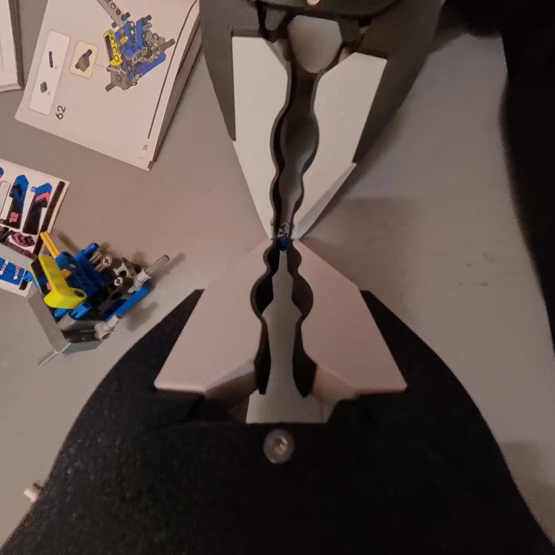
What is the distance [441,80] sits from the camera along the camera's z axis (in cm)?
17.4

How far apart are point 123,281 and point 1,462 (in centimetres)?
15.4

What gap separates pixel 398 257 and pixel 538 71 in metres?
0.139

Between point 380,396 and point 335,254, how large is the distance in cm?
12.1

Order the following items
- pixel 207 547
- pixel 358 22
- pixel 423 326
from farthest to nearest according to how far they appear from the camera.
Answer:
pixel 423 326, pixel 358 22, pixel 207 547

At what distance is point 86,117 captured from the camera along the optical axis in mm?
178

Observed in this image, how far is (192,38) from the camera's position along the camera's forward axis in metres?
0.176

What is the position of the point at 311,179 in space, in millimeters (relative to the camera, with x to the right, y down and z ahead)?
(18, -52, 134)

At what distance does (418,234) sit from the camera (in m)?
0.172

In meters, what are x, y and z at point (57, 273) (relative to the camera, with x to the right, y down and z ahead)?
(-0.115, -0.002, 0.137)

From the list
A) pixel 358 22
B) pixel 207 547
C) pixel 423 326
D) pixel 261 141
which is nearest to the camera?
pixel 207 547

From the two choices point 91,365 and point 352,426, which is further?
point 91,365

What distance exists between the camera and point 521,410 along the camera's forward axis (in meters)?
0.166

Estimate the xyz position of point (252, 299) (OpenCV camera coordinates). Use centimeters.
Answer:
(-0.9, 0.8, 9.2)

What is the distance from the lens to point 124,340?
177 millimetres

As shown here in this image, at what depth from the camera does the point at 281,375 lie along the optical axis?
0.569ft

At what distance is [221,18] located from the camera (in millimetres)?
100

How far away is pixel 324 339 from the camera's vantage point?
0.255ft

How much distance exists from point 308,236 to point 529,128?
0.156m

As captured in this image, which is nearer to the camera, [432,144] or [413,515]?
[413,515]

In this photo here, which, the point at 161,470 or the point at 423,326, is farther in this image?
the point at 423,326

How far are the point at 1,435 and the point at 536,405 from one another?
13.87 inches

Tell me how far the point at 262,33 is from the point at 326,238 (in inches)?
4.36
